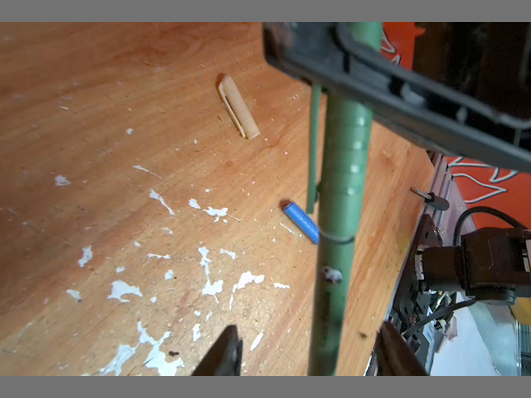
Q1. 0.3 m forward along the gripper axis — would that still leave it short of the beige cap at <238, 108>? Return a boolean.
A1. False

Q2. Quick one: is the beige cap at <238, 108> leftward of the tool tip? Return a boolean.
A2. True

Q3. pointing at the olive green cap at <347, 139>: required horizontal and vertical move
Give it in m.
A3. Right 0.012 m and up 0.065 m

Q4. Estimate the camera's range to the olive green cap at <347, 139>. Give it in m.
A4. Approximately 0.071 m

